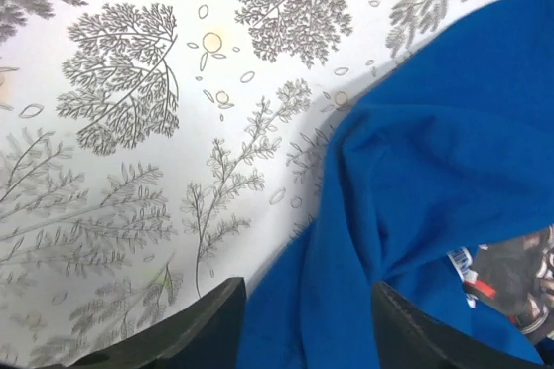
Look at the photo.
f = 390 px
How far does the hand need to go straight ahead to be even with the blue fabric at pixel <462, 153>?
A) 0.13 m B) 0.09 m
B)
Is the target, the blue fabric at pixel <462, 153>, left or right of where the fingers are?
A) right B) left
A)
